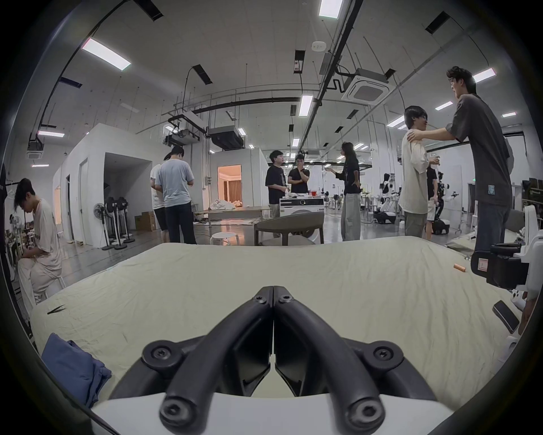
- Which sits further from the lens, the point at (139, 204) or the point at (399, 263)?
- The point at (139, 204).
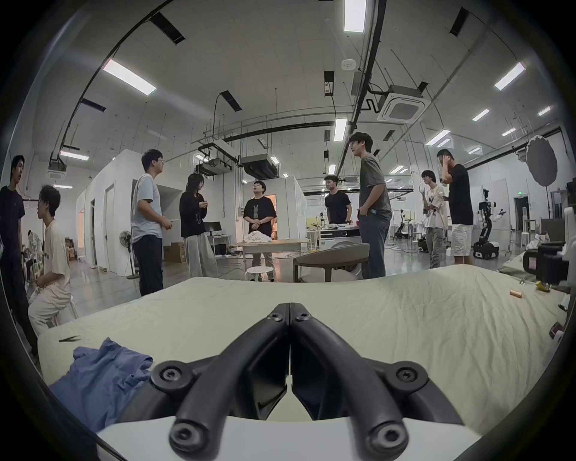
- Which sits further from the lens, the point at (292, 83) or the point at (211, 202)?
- The point at (211, 202).
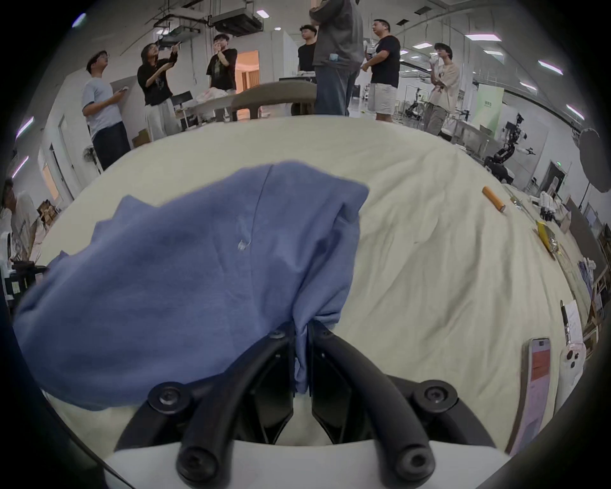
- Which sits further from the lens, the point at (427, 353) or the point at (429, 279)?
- The point at (429, 279).
